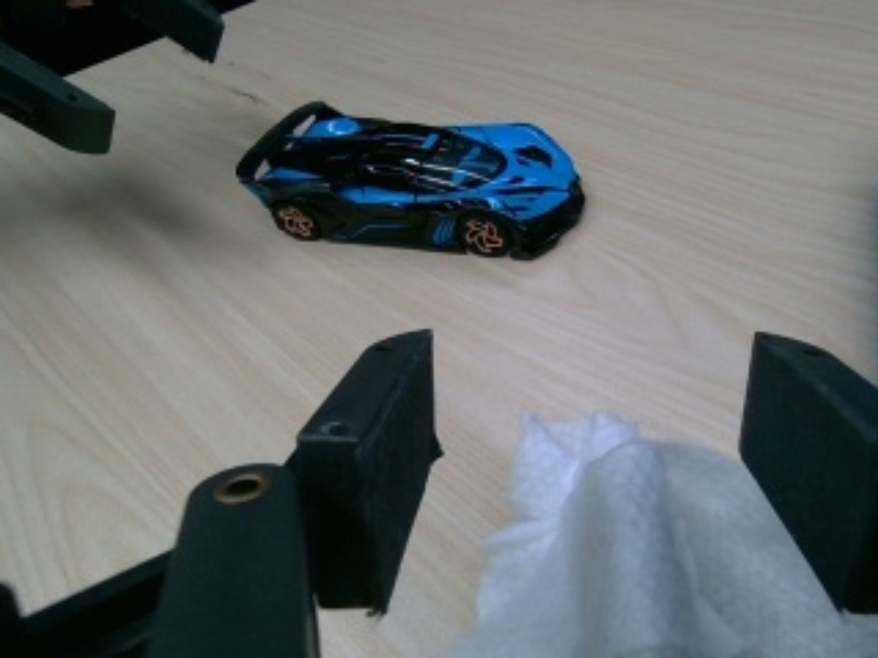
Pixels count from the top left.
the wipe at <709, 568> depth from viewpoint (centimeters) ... 14.7
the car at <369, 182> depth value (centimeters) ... 25.5
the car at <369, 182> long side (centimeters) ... 15.5
